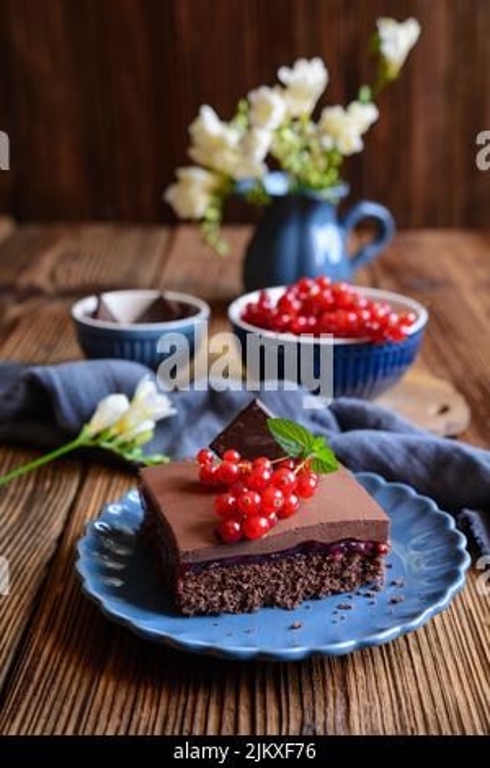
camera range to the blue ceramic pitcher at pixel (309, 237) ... 129.1 centimeters
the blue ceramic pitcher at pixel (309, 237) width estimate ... 11.5 centimeters
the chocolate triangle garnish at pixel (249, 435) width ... 3.2 centimeters
